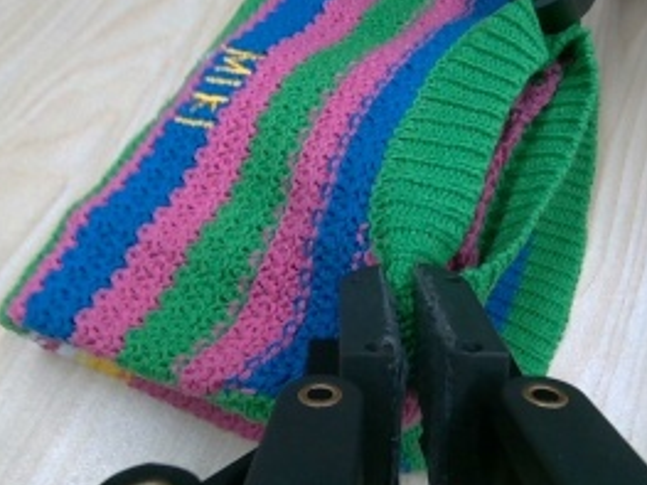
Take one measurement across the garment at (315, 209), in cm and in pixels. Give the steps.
Physical size ≈ 13.2 cm
Endpoints: (72, 209), (586, 209)
Apparent size = 586 − 72 = 514 px
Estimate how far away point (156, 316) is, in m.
0.11
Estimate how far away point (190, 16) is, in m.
0.21
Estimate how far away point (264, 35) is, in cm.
16.3
